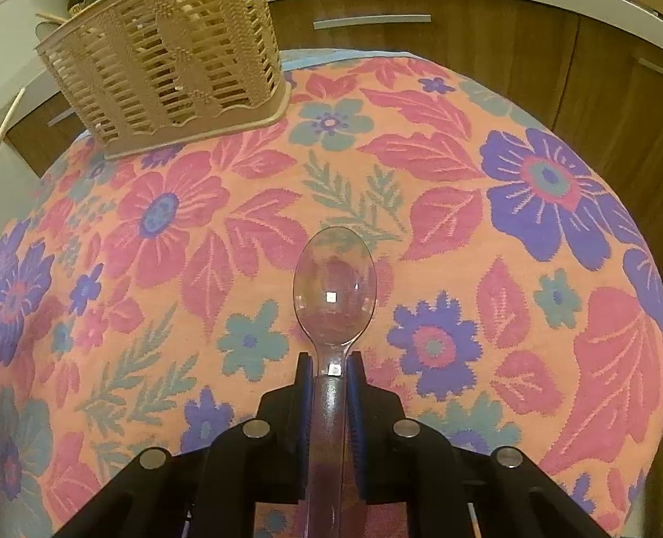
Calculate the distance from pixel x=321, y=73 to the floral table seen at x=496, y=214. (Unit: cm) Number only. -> 21.1
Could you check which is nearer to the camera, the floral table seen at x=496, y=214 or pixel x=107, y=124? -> floral table seen at x=496, y=214
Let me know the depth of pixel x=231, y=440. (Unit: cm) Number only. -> 7.0
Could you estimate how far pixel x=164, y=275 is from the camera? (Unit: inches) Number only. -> 6.9
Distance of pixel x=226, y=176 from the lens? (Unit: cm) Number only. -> 21.0
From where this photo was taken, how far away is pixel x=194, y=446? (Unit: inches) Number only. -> 4.9
